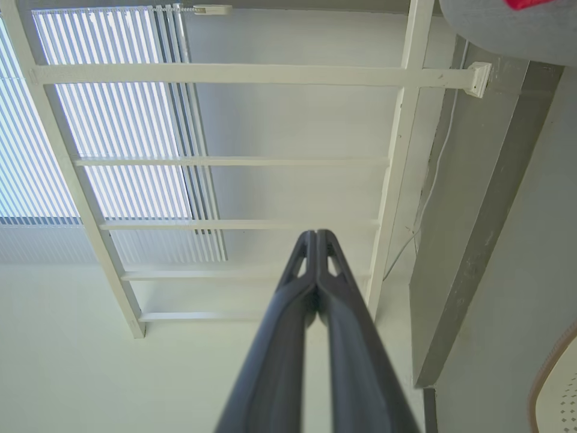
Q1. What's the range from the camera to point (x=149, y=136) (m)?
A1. 0.851 m.

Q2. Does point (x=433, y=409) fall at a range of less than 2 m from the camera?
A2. Yes.

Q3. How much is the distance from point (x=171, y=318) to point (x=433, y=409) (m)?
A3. 0.987 m.

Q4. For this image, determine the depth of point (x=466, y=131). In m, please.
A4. 0.640 m.

